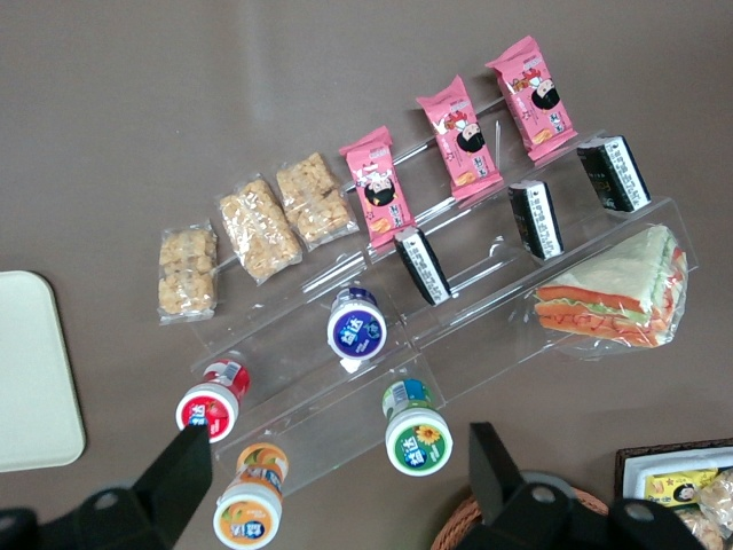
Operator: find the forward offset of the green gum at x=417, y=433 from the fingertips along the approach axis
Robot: Approx. 7.7 inches.
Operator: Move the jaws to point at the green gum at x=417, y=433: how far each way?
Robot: 1.8 inches right and 4.0 inches down.
